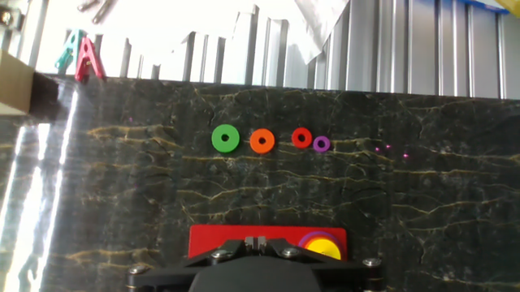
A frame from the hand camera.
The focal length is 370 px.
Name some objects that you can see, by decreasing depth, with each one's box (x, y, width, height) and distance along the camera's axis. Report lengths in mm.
- green clothespin: [55, 29, 31, 43]; 469 mm
- red clothespin: [75, 36, 30, 45]; 459 mm
- orange ring: [249, 129, 26, 25]; 449 mm
- red ring: [292, 127, 21, 22]; 445 mm
- green ring: [211, 124, 29, 29]; 443 mm
- beige box: [0, 50, 34, 65]; 433 mm
- red rectangular base: [188, 225, 159, 34]; 419 mm
- yellow disc: [307, 238, 34, 22]; 390 mm

